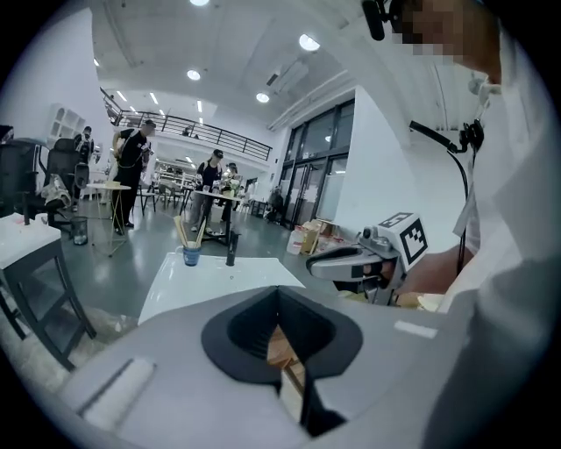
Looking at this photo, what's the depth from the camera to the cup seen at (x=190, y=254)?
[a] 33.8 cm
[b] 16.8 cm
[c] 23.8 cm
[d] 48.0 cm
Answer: d
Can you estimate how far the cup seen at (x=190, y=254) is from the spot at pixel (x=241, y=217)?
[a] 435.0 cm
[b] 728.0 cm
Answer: a
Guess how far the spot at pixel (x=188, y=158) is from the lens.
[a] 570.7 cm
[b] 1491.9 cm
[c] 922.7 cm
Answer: a
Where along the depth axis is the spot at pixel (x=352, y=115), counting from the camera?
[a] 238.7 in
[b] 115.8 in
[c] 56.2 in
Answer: b
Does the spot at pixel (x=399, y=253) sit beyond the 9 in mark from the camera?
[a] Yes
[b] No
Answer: b
